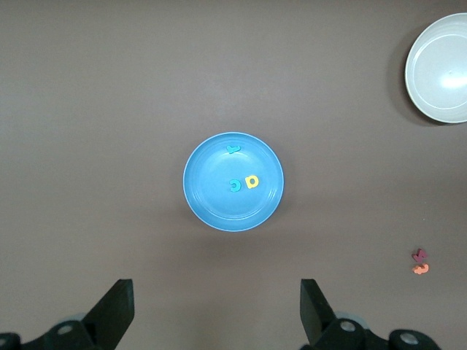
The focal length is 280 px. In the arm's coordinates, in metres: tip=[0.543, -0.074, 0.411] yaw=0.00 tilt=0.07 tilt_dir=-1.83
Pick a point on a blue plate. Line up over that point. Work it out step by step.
Blue plate: at (232, 175)
Where the gripper would land: (234, 176)
Gap right in the image ≈ -0.004 m
Gap up in the image ≈ 0.003 m
Image right, in the arm's axes = (cos(yaw), sin(yaw)) = (cos(0.00), sin(0.00)) = (1.000, 0.000)
Image up, in the arm's axes = (-sin(yaw), cos(yaw)) = (0.000, 1.000)
Move = gap right × image right + gap up × image up = -0.004 × (1.000, 0.000) + 0.003 × (0.000, 1.000) = (-0.004, 0.003) m
New position = tip + move = (0.543, -0.074) + (-0.004, 0.003) = (0.539, -0.071) m
Length of the move = √((-0.004)² + 0.003²) = 0.005 m
Lined up before the move (within 0.02 m)? 0.005 < 0.02, so yes
